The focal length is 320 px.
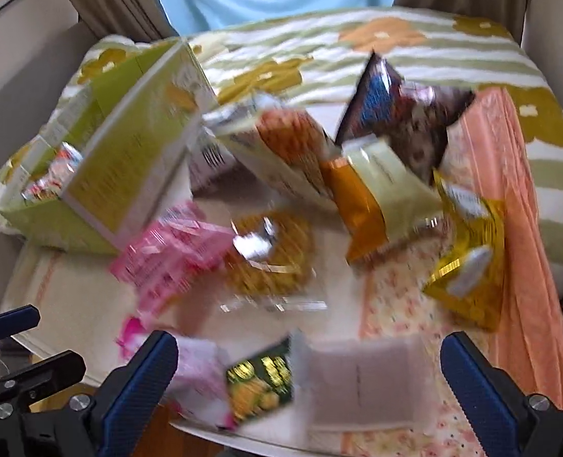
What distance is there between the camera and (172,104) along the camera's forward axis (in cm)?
36.4

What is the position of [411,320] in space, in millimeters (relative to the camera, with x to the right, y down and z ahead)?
(101, 72, 222)

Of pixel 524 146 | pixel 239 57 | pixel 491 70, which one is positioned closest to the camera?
pixel 524 146

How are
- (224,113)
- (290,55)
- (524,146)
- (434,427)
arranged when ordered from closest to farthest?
1. (434,427)
2. (524,146)
3. (224,113)
4. (290,55)

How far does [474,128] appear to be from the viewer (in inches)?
12.27

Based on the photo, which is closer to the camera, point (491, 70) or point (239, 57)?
point (491, 70)

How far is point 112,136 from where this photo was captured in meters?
0.281

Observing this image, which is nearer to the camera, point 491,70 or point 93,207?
point 93,207

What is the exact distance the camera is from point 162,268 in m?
0.241

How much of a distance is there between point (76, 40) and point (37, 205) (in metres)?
1.582

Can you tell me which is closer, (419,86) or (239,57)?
(419,86)

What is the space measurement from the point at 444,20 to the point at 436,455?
1.231 meters

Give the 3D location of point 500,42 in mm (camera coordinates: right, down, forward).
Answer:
(685, -618, 688)

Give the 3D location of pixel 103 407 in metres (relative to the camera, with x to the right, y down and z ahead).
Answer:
(-0.048, 0.046, 0.063)

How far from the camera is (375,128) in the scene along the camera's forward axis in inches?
10.98

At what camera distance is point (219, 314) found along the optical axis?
0.271 meters

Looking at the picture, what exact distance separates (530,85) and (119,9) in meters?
1.762

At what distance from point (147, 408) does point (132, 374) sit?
13 mm

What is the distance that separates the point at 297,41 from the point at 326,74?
0.296m

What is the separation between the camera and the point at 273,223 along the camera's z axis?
282mm

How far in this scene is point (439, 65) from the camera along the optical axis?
26.97 inches

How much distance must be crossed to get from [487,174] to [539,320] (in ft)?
0.594

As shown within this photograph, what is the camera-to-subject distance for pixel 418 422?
177mm
